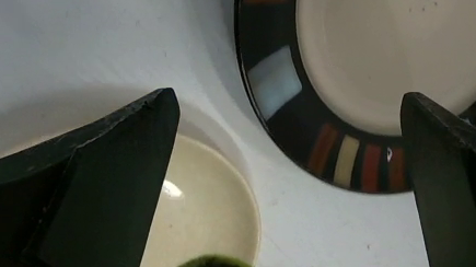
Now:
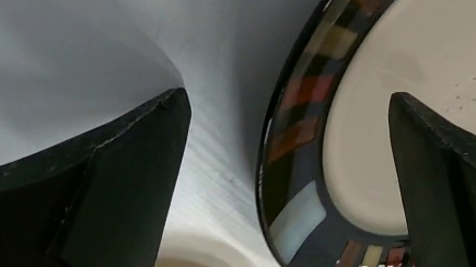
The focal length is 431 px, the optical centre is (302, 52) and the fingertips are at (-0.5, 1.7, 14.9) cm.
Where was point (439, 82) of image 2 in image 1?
out of view
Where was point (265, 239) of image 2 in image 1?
[245, 86]
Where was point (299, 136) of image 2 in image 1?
out of view
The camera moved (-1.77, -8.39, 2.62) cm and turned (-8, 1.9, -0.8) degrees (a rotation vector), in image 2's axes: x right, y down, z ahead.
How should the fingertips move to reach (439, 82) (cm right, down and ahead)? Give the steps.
Same point in image 1: out of view, so can't triangulate
Depth: about 19.3 cm
Right of the camera = (x - centre x) * depth / focal length = (439 - 302) * 19.3 / 431 = 6.1 cm
Down from the camera = (y - centre y) * depth / focal length = (82 - 52) * 19.3 / 431 = 1.3 cm
Offset = (right, down, depth) - fingertips = (6.1, 1.3, 19.3) - (-0.5, 1.7, 14.9) = (6.6, -0.4, 4.4) cm
Between the fingers? no
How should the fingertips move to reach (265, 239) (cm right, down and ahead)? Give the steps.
Same point in image 1: (245, 86)
Lens distortion: small
Without the rotation = (245, 86) rotated by (8, -1.9, 0.8) degrees = (230, 25)
Disparity in y = 25 - 239 = -214 px
Pixels from centre = 25 - 52 = -27 px
Depth = (focal length * move down - pixels from centre * move ahead) / disparity = (431 * (-8.39) - (-27) * 2.62) / (-214) = (-3616.09 - (-70.74)) / (-214) = -3545.35 / (-214) = 16.6 cm
Right of the camera = (x - centre x) * depth / focal length = (265 - 302) * 16.6 / 431 = -1.4 cm
Down from the camera = (y - centre y) * depth / focal length = (239 - 52) * 16.6 / 431 = 7.2 cm
Offset = (right, down, depth) - fingertips = (-1.4, 7.2, 16.6) - (-0.5, 1.7, 14.9) = (-0.9, 5.5, 1.7) cm
Between the fingers? no
